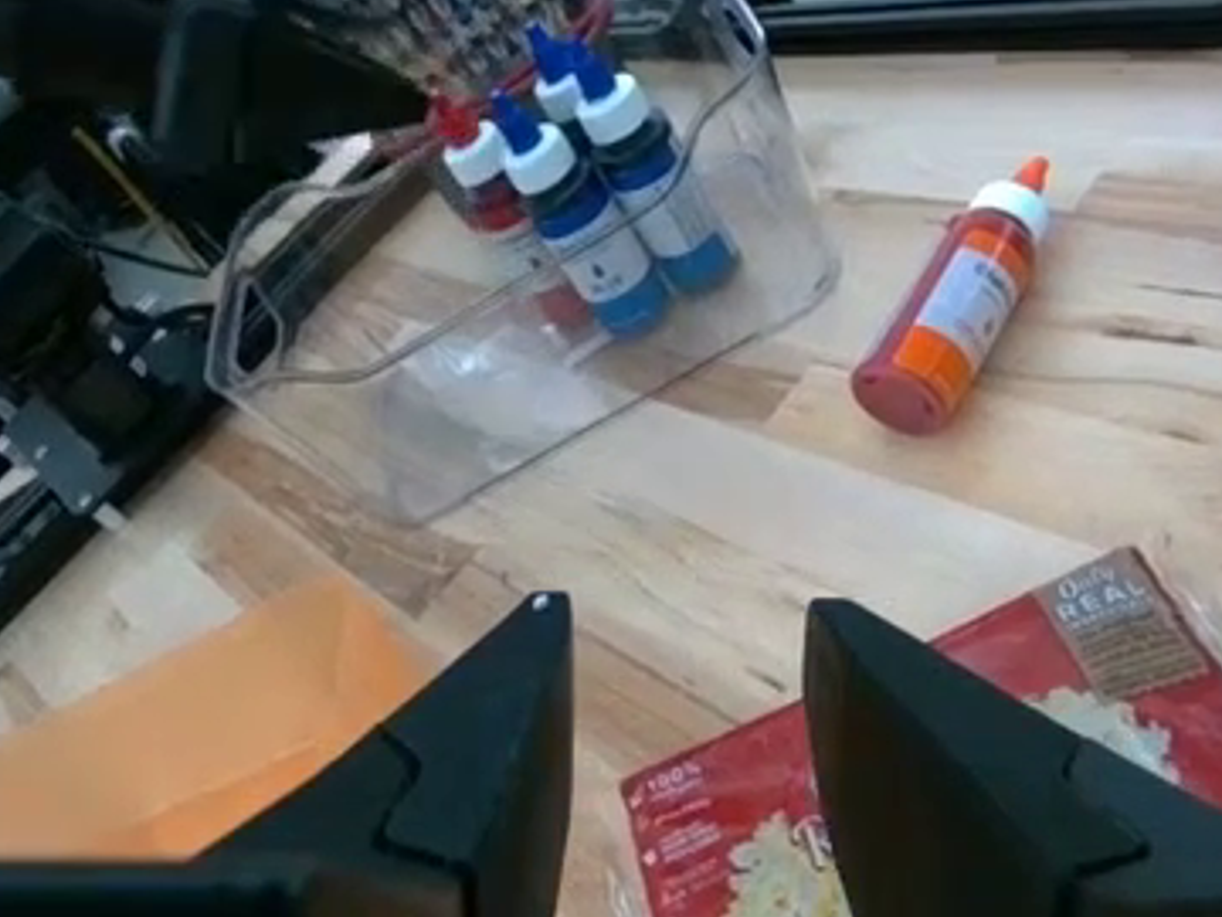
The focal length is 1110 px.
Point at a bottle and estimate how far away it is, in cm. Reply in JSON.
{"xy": [914, 378], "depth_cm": 36.2}
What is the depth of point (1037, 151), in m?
0.450
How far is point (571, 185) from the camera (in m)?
0.456
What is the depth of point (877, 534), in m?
0.366
